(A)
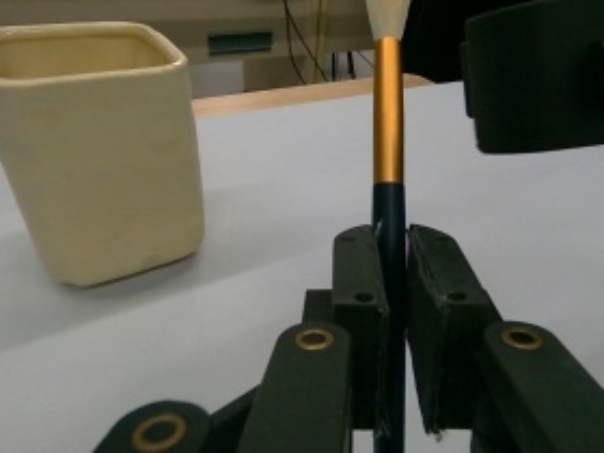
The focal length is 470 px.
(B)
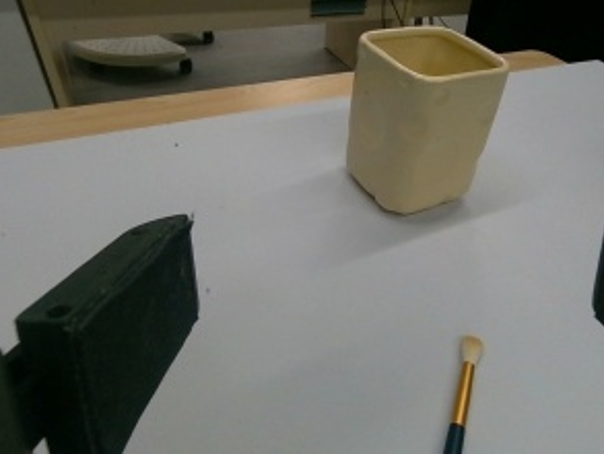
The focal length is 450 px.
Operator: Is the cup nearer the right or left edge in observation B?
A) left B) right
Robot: B)
